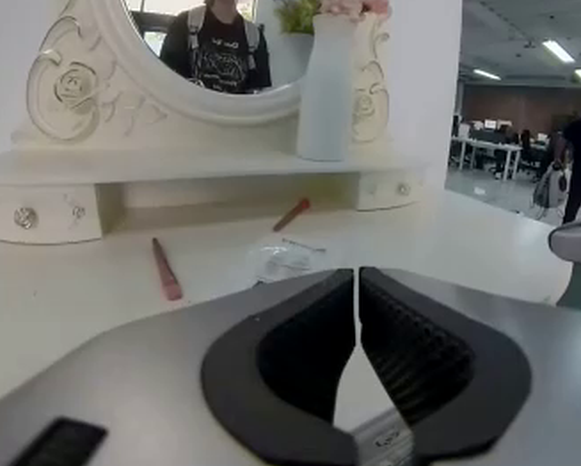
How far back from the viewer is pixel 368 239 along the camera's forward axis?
1.227 ft

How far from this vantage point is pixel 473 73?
3.546 m

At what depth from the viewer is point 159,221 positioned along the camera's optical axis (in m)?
0.393

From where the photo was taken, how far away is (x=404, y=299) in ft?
0.279

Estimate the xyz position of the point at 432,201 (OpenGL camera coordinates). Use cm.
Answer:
(29.2, 5.2, -50.7)

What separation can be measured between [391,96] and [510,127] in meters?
5.398

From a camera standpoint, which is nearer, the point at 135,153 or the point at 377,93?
the point at 135,153

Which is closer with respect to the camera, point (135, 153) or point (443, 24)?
point (135, 153)

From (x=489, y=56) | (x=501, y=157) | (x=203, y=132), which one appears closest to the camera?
(x=203, y=132)

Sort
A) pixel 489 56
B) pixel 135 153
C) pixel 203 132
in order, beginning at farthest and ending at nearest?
pixel 489 56
pixel 203 132
pixel 135 153

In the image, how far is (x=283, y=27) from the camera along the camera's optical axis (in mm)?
394

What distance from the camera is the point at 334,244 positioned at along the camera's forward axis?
1.186 feet

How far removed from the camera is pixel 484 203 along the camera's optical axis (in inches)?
19.33

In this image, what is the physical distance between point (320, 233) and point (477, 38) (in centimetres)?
500.9

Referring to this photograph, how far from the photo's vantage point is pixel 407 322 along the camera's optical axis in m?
0.081

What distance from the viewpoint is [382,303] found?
0.093 m

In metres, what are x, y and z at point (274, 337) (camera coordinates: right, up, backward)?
(-0.005, -0.029, -0.079)

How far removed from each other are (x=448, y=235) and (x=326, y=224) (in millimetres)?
192

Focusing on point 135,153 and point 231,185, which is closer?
point 135,153

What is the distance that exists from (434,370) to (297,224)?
344 millimetres

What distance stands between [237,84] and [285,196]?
0.719 ft

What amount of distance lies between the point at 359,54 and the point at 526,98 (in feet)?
19.463

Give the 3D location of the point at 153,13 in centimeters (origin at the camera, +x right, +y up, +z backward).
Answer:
(-23.8, 31.5, -31.9)
